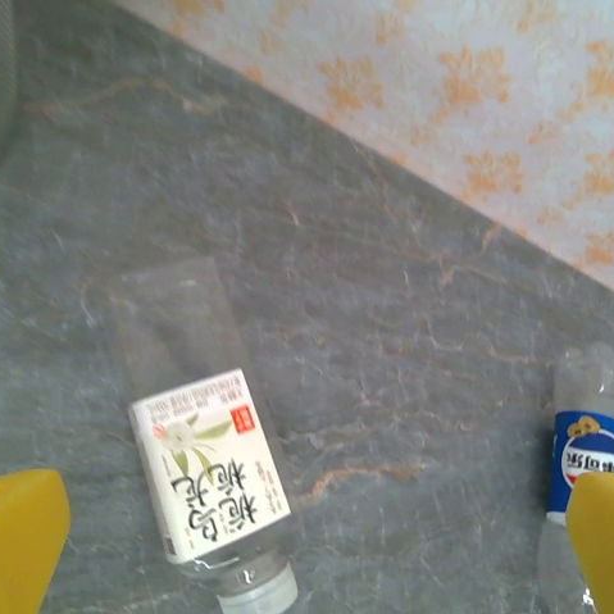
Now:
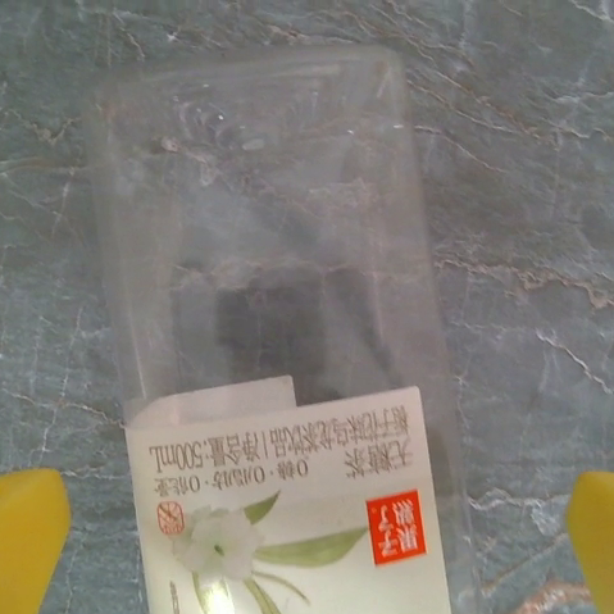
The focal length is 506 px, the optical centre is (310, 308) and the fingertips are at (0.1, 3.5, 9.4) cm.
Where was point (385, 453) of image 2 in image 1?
[233, 392]
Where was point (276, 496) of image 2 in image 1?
[197, 414]
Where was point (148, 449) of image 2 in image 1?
[145, 406]
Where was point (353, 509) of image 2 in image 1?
[225, 414]
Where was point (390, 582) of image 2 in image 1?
[244, 440]
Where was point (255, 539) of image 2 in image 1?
[192, 431]
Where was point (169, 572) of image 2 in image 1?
[160, 451]
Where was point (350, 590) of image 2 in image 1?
[230, 445]
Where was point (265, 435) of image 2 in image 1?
[189, 392]
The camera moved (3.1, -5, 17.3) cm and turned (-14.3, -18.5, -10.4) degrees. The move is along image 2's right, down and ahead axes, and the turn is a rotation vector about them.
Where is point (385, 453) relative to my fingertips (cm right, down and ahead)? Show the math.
Same point in image 1: (233, 392)
Lens distortion: small
Corrected for the turn = (233, 392) rotated by (14.3, 18.5, 10.4) degrees = (395, 264)
Disparity in y = 264 - 453 = -189 px
Pixels from centre = 264 - 308 = -44 px
Depth = (focal length × move down - pixels from centre × move ahead) / disparity = (506 × (-5) - (-44) × 17.3) / (-189) = (-2530 - (-761.2)) / (-189) = -1768.8 / (-189) = 9.4 cm
Right of the camera = (x - centre x) × depth / focal length = (385 - 310) × 9.4 / 506 = 1.4 cm
Down from the camera = (y - centre y) × depth / focal length = (453 - 308) × 9.4 / 506 = 2.7 cm
From the fingertips = (right, down, depth) - fingertips = (1.4, 2.7, 9.4) - (0.1, 3.5, 9.4) = (1.3, -0.8, 0.0) cm
If I closed now, would that point be between the fingertips? yes
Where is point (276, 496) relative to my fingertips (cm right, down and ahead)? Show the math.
Same point in image 1: (197, 414)
Lens distortion: small
Corrected for the turn = (197, 414) rotated by (14.3, 18.5, 10.4) degrees = (358, 278)
Disparity in y = 278 - 496 = -218 px
Pixels from centre = 278 - 308 = -30 px
Depth = (focal length × move down - pixels from centre × move ahead) / disparity = (506 × (-5) - (-30) × 17.3) / (-218) = (-2530 - (-519)) / (-218) = -2011 / (-218) = 9.2 cm
Right of the camera = (x - centre x) × depth / focal length = (276 - 310) × 9.2 / 506 = -0.6 cm
Down from the camera = (y - centre y) × depth / focal length = (496 - 308) × 9.2 / 506 = 3.4 cm
From the fingertips = (right, down, depth) - fingertips = (-0.6, 3.4, 9.2) - (0.1, 3.5, 9.4) = (-0.7, -0.1, -0.2) cm
If I closed now, would that point be between the fingertips? yes
